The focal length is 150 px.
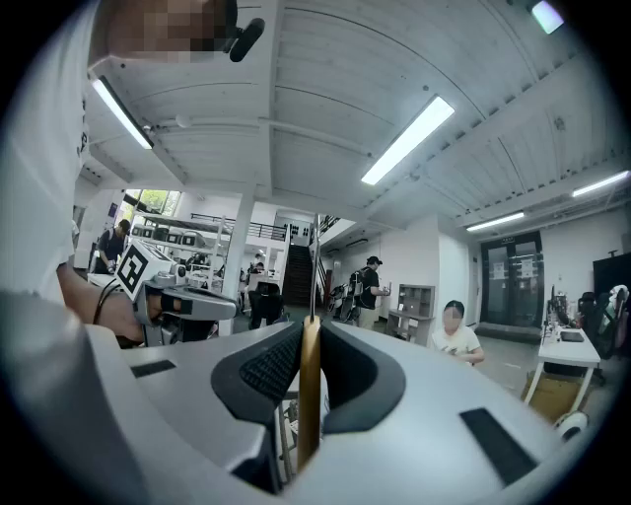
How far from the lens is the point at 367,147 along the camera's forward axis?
5.053ft

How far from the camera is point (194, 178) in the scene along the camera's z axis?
2432mm

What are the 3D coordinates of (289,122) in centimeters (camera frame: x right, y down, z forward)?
(-26.6, -127.2, 118.9)

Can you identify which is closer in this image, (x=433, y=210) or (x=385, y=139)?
(x=385, y=139)

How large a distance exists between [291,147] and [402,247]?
337.1 centimetres

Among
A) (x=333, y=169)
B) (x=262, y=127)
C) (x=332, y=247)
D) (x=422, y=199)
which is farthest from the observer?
(x=332, y=247)

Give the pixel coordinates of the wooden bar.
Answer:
(309, 395)

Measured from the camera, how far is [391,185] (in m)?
2.250

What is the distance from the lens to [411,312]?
285.2 centimetres

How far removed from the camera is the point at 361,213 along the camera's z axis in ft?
10.592

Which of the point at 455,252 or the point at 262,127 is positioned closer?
the point at 262,127

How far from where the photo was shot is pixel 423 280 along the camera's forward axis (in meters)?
2.759

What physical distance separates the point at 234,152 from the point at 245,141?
0.331m

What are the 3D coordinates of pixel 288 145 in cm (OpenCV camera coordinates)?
(-37.0, -140.6, 171.5)

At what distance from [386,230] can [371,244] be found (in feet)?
2.741

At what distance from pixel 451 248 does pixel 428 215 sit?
88.9 cm

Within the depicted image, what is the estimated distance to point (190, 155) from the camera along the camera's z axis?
177.4cm

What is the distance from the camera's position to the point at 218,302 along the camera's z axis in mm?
170
